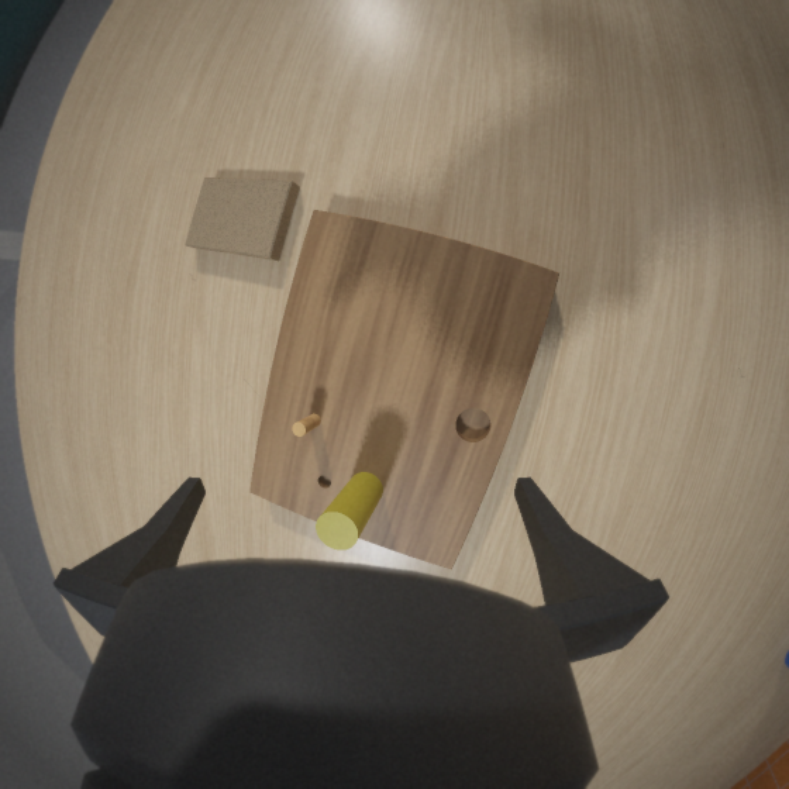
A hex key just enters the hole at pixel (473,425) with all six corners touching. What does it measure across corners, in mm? 16
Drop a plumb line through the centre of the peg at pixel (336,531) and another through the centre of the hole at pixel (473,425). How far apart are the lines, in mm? 60
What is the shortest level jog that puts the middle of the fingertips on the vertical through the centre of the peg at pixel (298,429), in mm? 41
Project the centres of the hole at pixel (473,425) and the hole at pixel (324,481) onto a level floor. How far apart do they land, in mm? 78
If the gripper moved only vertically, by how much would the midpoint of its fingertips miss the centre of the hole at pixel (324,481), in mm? 47
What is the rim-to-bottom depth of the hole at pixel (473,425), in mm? 6
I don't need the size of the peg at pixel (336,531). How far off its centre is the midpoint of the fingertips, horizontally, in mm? 34
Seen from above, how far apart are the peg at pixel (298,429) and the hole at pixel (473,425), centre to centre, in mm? 74
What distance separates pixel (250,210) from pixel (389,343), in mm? 106
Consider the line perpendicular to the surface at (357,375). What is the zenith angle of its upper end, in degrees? 0
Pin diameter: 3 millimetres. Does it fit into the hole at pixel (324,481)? yep
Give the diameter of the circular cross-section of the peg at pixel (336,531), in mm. 17
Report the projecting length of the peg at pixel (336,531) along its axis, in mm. 43
